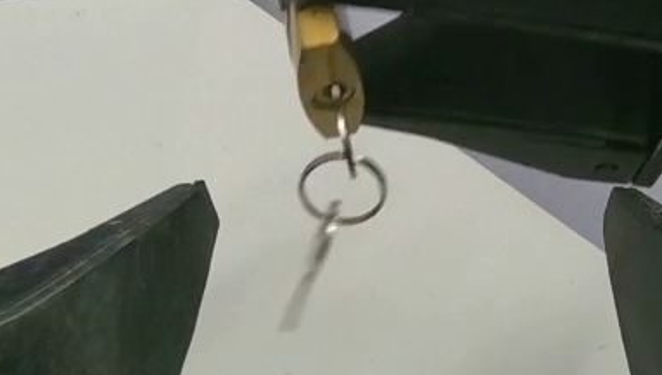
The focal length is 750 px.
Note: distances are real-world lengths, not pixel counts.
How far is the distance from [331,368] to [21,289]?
1.277 ft

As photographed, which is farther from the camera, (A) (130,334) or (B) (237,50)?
(B) (237,50)

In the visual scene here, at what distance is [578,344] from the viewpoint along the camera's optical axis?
0.558m

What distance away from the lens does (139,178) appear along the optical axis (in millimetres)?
551

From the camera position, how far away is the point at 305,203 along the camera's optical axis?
0.580m

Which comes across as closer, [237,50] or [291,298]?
[291,298]

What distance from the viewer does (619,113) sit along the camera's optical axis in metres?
0.160

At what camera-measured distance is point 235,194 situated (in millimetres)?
570

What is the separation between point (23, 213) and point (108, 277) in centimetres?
41.6

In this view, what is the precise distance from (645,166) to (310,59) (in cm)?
8.1

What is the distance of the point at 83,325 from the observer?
10.2 centimetres

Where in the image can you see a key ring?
[343, 189]

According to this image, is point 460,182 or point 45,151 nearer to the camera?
point 45,151

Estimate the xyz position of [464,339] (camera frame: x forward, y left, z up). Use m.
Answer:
(0.526, -0.094, -0.105)

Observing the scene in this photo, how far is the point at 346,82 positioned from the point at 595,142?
0.060m

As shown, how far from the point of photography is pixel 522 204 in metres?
0.687

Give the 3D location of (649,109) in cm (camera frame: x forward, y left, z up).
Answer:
(16.0, -7.1, 1.7)

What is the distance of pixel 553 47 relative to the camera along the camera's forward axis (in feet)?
0.543
